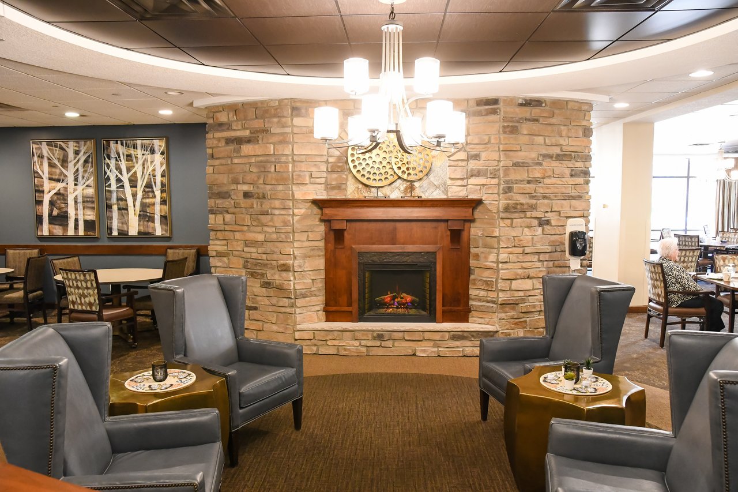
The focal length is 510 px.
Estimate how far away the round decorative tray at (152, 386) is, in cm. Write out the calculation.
Edges: (124, 385), (195, 376)
Physical span ≈ 36.7 cm
Apparent span = √((195 − 124)² + (385 − 376)²) = 72 px
Depth = focal length × physical span ÷ apparent span = 510 × 36.7 ÷ 72 = 260.0 cm
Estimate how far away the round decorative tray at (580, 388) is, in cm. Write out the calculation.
Edges: (539, 380), (612, 388)
Physical span ≈ 37.2 cm
Apparent span = √((612 − 539)² + (388 − 380)²) = 73 px
Depth = focal length × physical span ÷ apparent span = 510 × 37.2 ÷ 73 = 259.9 cm
